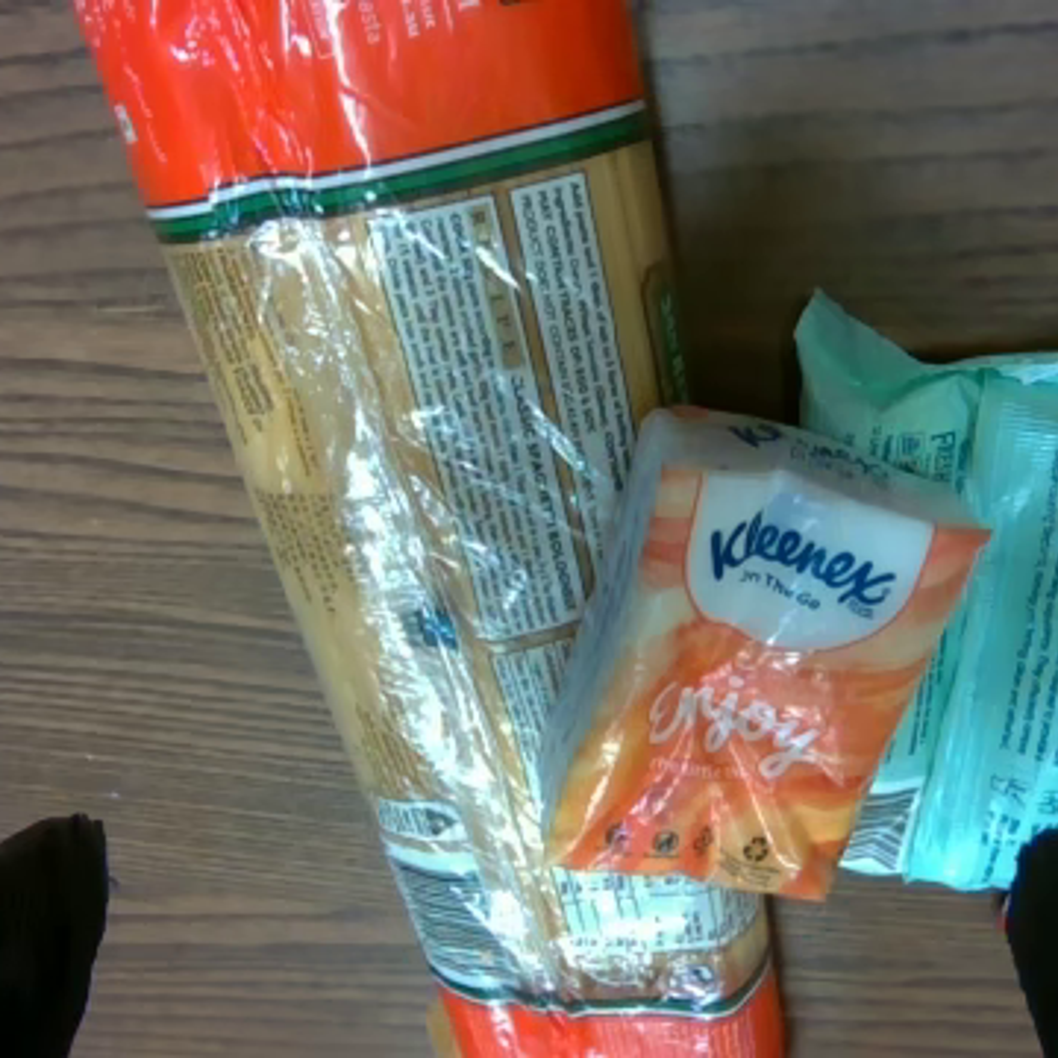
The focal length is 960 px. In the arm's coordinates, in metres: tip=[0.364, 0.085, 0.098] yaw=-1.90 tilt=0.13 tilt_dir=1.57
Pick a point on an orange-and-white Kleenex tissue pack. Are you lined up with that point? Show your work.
Orange-and-white Kleenex tissue pack: pixel (792, 553)
Spot straight below the gripper: (605, 596)
Error right in the picture ≈ 0.026 m
Error up in the picture ≈ 0.010 m
Picture right, in the arm's axes = (cos(yaw), sin(yaw)) = (cos(-1.90), sin(-1.90)) = (-0.323, -0.946)
Picture up, in the arm's axes = (-sin(yaw), cos(yaw)) = (0.946, -0.323)
Move = error right × picture right + error up × picture up = 0.026 × (-0.323, -0.946) + 0.010 × (0.946, -0.323) = (0.001, -0.028) m
Goal = tip + move = (0.364, 0.085) + (0.001, -0.028) = (0.365, 0.057) m
Distance to move = √(0.001² + (-0.028)²) = 0.028 m
Lined up (within 0.02 m)? 0.028 ≥ 0.02, so no
